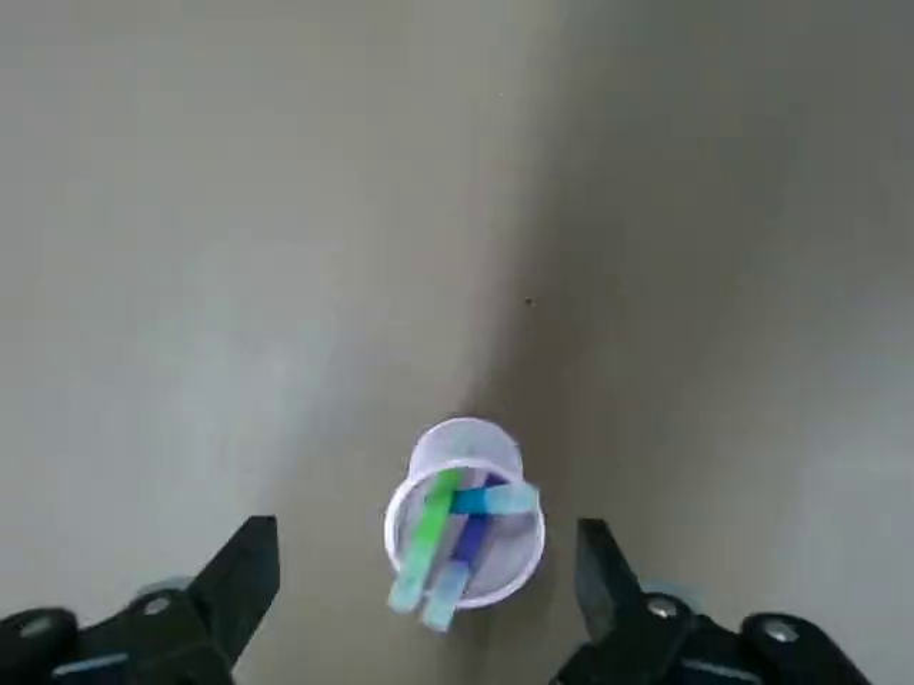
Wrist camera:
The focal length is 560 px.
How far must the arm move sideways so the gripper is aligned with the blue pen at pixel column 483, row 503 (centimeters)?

About 1.9 cm to the right, I think.

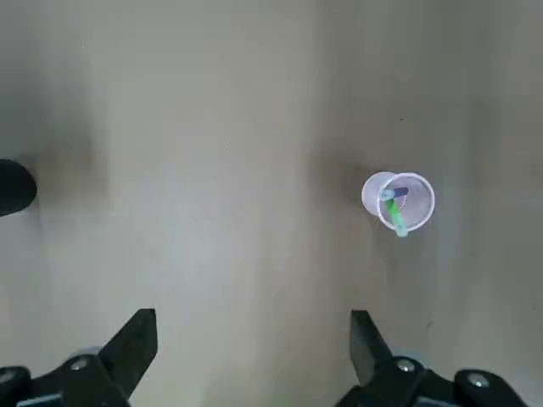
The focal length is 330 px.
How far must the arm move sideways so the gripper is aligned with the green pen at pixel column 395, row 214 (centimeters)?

About 19.4 cm to the right, I think.

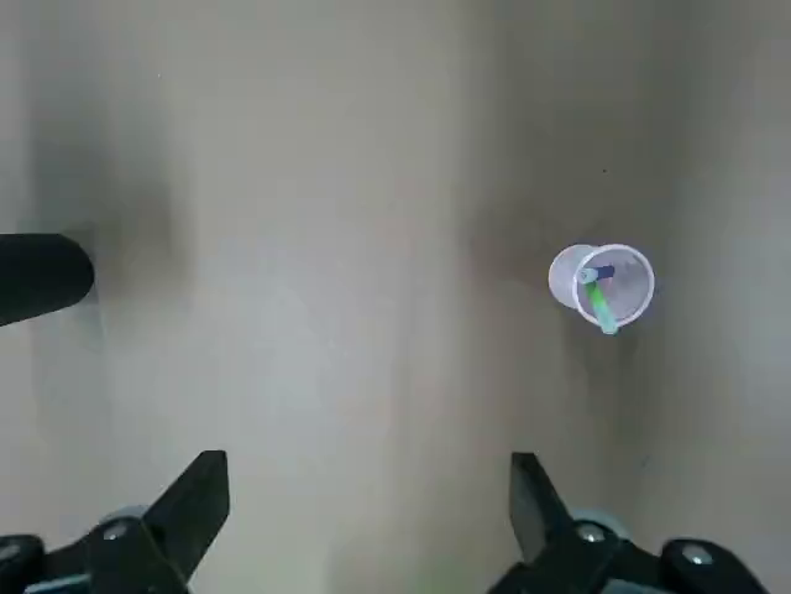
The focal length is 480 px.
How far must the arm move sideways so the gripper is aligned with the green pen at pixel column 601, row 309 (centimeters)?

About 22.7 cm to the right, I think.

